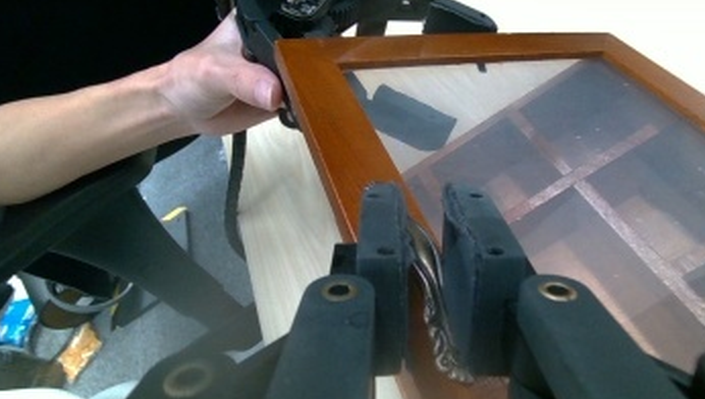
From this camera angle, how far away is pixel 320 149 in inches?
6.66

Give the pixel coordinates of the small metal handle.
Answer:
(430,296)

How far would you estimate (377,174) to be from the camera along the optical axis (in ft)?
0.542

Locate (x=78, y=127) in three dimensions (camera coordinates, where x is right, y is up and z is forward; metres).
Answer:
(-0.203, 0.054, 0.342)

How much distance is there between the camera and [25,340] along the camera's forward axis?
68.86 inches

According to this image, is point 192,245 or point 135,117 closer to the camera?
point 135,117

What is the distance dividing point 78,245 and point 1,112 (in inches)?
5.48

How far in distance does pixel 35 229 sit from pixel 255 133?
0.211 meters

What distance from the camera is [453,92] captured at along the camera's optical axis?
0.207m

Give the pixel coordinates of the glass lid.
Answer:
[585,182]

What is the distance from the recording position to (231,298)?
0.625 meters

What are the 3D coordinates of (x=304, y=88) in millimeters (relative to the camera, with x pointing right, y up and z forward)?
(-20, 48, 191)

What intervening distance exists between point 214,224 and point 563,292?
163.8 centimetres

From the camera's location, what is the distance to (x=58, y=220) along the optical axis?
1.265ft

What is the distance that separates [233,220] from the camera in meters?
0.423

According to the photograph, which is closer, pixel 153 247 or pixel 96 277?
pixel 153 247

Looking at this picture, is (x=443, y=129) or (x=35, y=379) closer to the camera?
(x=443, y=129)

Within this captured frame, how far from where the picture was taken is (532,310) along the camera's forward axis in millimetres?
69

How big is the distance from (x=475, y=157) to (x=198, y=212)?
1.647 m
